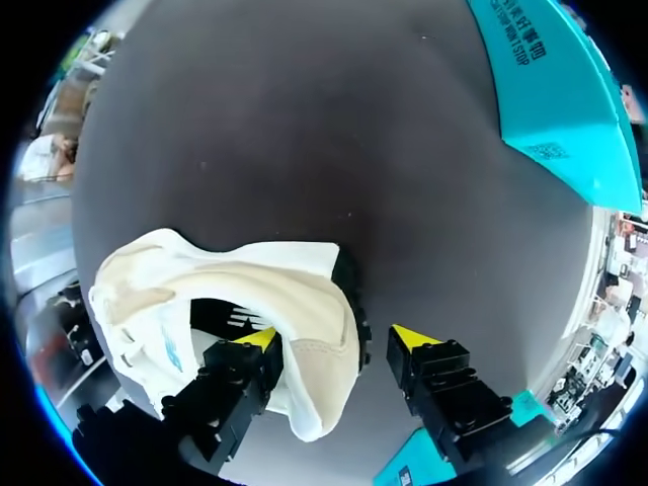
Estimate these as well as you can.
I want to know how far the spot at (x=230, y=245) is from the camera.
16.2 centimetres
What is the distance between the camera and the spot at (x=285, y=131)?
14.5 centimetres
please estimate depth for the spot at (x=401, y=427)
22.8 centimetres
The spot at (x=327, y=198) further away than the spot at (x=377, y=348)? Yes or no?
no
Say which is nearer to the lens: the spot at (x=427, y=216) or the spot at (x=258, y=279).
the spot at (x=258, y=279)
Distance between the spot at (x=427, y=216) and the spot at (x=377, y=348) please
13.1 centimetres
